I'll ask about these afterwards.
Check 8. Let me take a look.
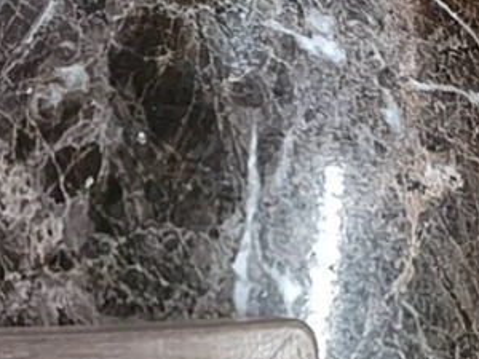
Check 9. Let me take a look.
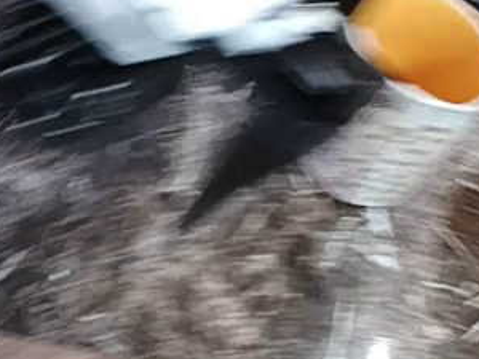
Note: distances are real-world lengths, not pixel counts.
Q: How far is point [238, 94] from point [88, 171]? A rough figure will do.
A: 117 mm
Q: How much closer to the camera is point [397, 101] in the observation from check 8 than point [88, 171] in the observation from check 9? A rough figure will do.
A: 157 mm
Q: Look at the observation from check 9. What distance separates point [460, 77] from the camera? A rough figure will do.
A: 293 mm
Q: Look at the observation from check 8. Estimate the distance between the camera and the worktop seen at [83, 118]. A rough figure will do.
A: 153 mm
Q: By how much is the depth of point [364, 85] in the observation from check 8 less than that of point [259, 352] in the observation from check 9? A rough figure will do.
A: 124 mm
